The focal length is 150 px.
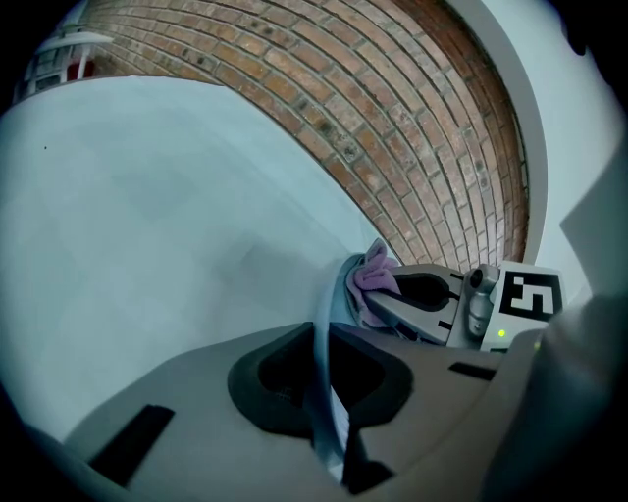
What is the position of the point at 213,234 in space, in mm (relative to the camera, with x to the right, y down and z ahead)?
(-73, -10, 95)

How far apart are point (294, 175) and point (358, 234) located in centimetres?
18.1

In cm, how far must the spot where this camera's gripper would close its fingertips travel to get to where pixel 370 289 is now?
6.5

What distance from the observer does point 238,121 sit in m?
0.20

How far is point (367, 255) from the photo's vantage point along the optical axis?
0.540ft

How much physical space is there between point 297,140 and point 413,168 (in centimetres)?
34.5

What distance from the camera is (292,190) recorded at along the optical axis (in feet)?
0.68

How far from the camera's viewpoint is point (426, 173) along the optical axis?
355 millimetres

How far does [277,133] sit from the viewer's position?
11.18 inches

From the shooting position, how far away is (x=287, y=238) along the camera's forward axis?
151 millimetres

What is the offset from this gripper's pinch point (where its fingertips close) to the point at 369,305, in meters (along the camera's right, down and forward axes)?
(0.051, 0.007, 0.037)

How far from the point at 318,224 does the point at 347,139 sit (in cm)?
30.6

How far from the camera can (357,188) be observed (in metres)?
0.43

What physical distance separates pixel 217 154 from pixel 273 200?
0.08 meters

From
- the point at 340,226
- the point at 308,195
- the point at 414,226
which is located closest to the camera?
the point at 308,195

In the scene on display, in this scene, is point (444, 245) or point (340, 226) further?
point (444, 245)

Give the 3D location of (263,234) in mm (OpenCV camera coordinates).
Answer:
(-46, -13, 130)

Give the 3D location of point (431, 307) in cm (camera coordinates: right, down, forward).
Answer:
(11.5, 5.7, 11.8)

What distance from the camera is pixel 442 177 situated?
0.35m

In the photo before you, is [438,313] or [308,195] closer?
[438,313]

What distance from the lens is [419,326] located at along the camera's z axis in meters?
0.11

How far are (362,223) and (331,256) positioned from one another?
0.23 meters

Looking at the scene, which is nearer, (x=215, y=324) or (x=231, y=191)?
(x=215, y=324)

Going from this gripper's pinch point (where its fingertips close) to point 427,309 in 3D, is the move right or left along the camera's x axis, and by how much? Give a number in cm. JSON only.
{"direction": "right", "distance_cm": 10.2}

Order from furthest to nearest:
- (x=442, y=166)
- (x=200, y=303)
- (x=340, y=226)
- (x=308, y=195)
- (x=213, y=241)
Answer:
(x=442, y=166) > (x=340, y=226) > (x=308, y=195) > (x=213, y=241) > (x=200, y=303)

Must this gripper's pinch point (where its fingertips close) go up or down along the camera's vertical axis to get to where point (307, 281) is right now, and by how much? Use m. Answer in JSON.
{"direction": "up", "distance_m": 0.021}

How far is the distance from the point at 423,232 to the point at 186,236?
0.64m
